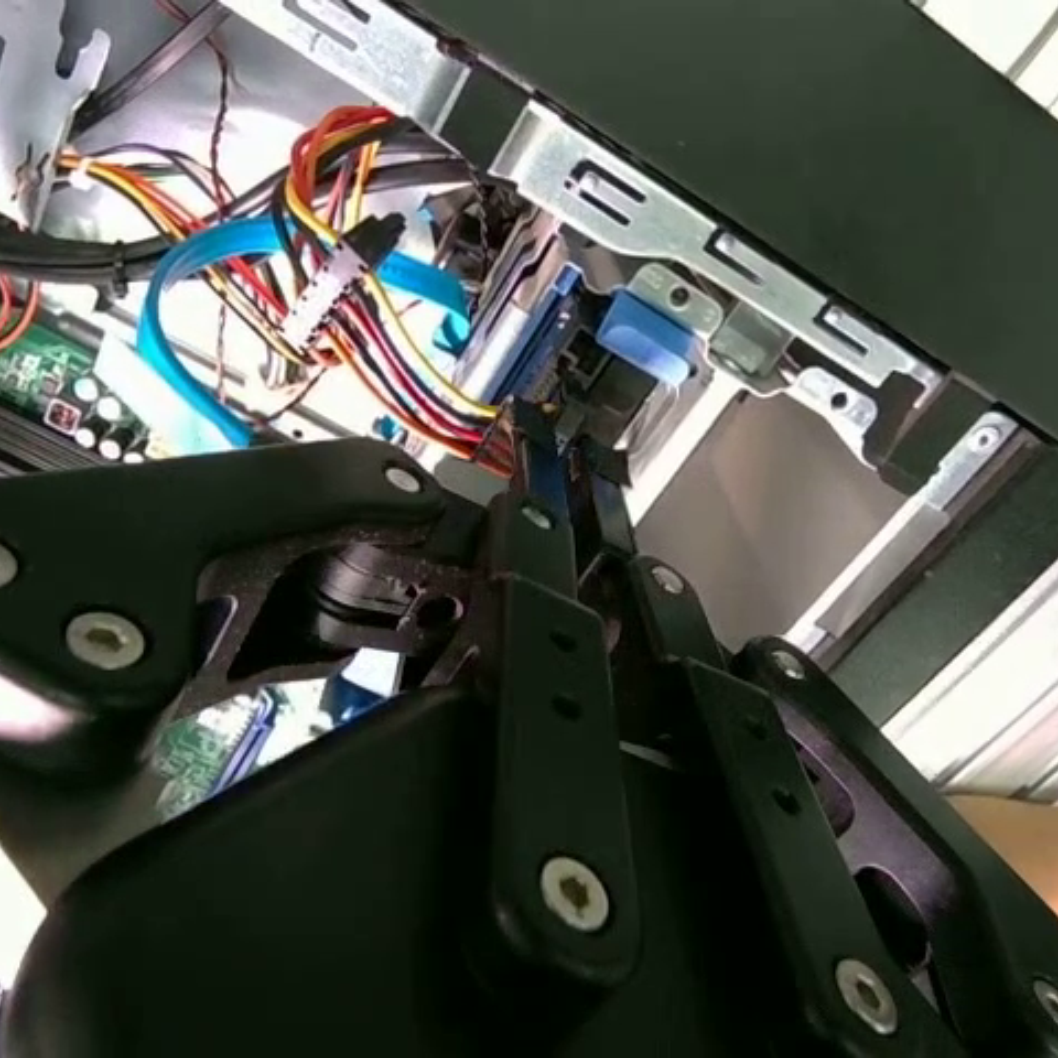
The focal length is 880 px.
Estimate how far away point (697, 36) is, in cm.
12.0
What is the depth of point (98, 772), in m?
0.069
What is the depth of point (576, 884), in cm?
6.5
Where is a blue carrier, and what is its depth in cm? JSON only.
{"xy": [644, 351], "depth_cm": 15.3}
